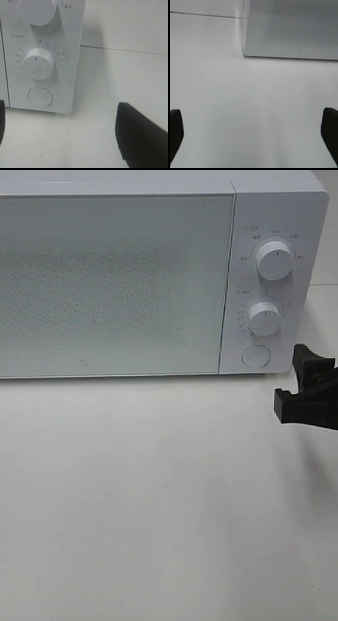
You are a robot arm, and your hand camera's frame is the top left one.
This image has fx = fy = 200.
**Question:** Would the button located at column 40, row 97 make it through a 0.08 meters-wide passage?
Options: Yes | No
**Answer:** Yes

**Question:** How far from the camera would you say the button located at column 40, row 97 is?
Options: 0.69 meters | 0.29 meters | 0.19 meters | 0.45 meters
**Answer:** 0.29 meters

